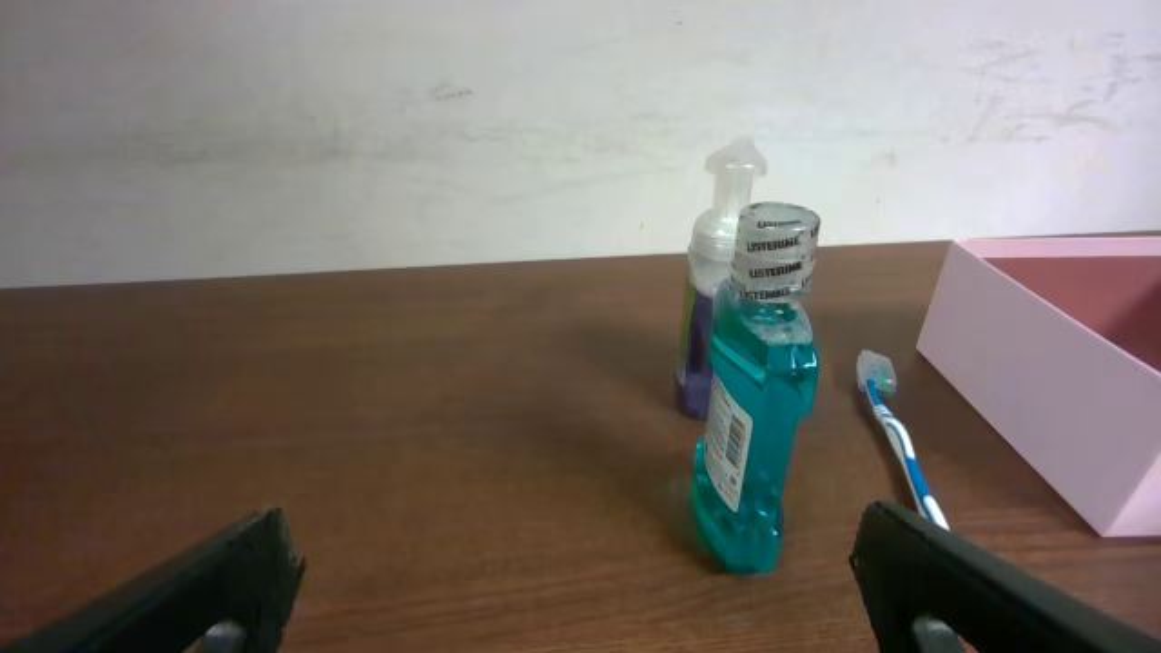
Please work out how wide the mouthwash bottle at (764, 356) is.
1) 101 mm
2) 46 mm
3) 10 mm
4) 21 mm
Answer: 2
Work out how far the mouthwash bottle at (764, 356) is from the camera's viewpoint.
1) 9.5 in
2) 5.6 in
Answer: 1
